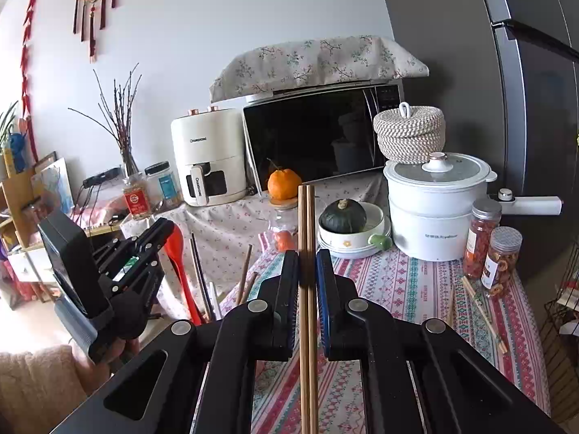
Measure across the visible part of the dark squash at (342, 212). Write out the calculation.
Actual span ≈ 7.4 cm
Edge pixels: (342, 199), (342, 233)
Span in pixels = 233 - 199 = 34 px
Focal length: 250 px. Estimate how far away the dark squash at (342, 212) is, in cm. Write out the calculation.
Distance = focal length * actual span / span in pixels = 250 * 7.4 / 34 = 54.4 cm
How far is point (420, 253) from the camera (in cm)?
46.4
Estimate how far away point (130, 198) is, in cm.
68.8
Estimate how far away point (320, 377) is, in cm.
28.4
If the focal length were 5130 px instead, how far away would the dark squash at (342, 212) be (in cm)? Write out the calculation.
Distance = focal length * actual span / span in pixels = 5130 * 7.4 / 34 = 1116.5 cm
